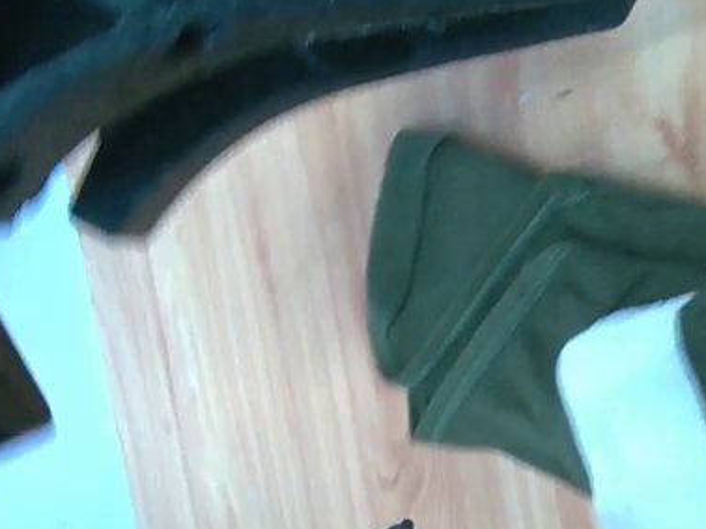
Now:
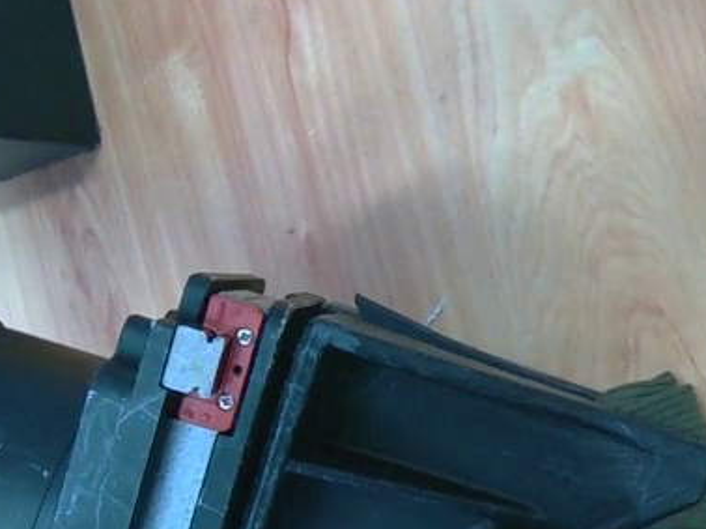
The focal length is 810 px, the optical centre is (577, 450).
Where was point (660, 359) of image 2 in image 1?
out of view
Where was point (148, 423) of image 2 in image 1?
out of view
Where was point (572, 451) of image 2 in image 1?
out of view
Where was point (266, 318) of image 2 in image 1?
out of view
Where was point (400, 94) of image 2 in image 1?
out of view
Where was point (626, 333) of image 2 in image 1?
out of view
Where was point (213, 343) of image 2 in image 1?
out of view
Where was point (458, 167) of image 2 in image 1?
out of view
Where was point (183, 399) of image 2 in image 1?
out of view
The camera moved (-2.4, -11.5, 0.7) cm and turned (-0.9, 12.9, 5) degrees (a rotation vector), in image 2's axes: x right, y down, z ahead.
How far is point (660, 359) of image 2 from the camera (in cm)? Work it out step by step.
Match in image 1: out of view, so can't triangulate
Depth: about 17.8 cm
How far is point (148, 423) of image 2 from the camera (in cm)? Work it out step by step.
Match in image 1: out of view, so can't triangulate
Depth: about 11.4 cm
